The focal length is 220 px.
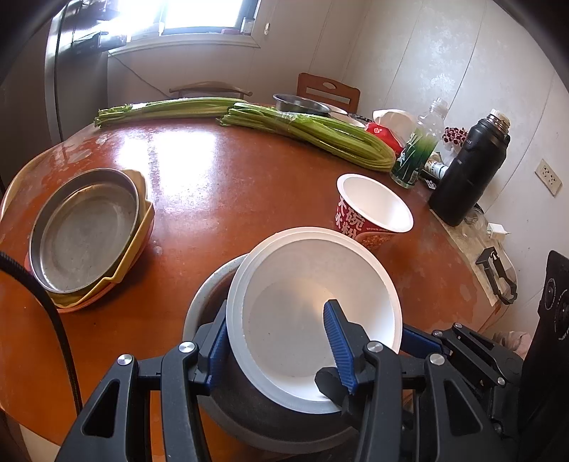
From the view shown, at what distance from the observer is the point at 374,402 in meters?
0.050

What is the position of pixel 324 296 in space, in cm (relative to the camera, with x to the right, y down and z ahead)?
(2.8, 3.2, 14.0)

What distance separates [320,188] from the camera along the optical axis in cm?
32.6

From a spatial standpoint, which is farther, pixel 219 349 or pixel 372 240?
pixel 372 240

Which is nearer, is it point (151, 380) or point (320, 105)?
point (151, 380)

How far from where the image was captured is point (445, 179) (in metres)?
0.361

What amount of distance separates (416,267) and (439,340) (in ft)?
0.598

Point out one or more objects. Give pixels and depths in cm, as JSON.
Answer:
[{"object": "table", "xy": [221, 199], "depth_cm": 25.8}]

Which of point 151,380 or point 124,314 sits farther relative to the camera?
point 124,314

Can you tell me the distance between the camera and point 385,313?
12.9cm

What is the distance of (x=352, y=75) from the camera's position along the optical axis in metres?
1.048

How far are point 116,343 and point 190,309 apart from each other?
0.084 metres

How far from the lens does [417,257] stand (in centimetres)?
27.8

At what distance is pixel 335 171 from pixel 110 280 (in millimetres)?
382

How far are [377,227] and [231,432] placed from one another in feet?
0.728

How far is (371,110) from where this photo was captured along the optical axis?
101.6 centimetres

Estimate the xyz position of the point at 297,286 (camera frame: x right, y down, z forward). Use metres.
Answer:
(0.009, 0.025, 0.138)

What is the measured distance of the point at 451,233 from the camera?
363mm
